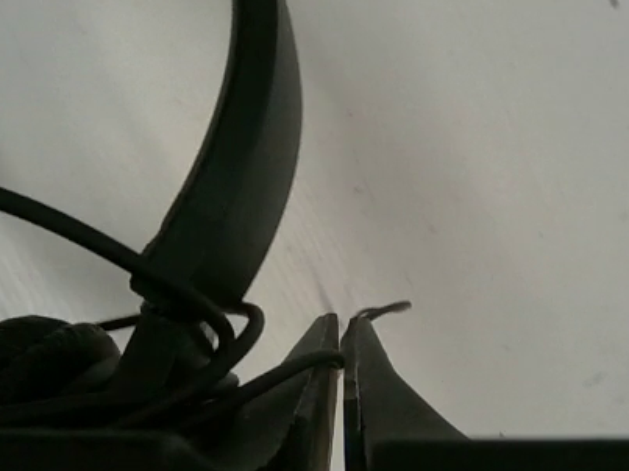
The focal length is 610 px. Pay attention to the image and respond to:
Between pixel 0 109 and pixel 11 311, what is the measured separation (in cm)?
9.2

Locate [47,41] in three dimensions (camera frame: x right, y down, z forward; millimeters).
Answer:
(-122, -89, 295)

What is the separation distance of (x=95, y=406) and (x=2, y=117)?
251 millimetres

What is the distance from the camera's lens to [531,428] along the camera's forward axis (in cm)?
34.6

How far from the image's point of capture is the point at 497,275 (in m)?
0.34

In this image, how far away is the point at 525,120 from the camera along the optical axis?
34.5cm

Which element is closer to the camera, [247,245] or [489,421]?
[247,245]

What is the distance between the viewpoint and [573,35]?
351 mm

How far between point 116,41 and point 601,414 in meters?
0.34

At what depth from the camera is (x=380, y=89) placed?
327mm

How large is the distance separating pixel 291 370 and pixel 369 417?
2.9 centimetres

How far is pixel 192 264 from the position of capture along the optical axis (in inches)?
3.50

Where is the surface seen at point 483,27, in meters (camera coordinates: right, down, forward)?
(0.095, -0.116, 0.339)

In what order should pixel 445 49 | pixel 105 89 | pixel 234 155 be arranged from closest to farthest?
pixel 234 155
pixel 105 89
pixel 445 49

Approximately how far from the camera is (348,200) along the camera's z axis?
324 millimetres

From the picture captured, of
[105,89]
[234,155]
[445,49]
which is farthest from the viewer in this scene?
[445,49]

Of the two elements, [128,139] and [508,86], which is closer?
[128,139]

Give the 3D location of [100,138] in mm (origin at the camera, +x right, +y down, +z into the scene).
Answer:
(-100, -46, 300)

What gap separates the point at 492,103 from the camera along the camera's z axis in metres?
0.34

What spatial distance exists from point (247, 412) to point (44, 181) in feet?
0.79

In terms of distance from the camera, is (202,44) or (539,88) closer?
(202,44)

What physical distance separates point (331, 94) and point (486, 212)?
0.11 m

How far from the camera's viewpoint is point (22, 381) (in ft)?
0.27
